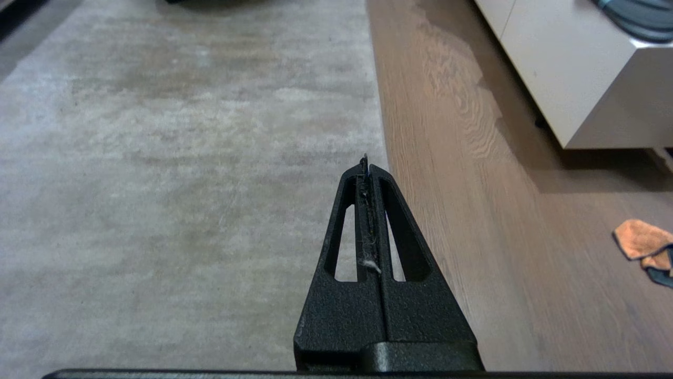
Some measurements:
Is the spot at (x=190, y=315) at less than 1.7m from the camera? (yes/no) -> Yes
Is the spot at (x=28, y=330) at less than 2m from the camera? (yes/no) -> Yes
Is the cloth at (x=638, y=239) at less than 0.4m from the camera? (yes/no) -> No
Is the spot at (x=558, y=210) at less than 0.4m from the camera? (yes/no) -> No
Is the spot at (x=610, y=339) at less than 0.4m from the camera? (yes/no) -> No
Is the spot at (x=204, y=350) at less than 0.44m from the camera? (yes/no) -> No
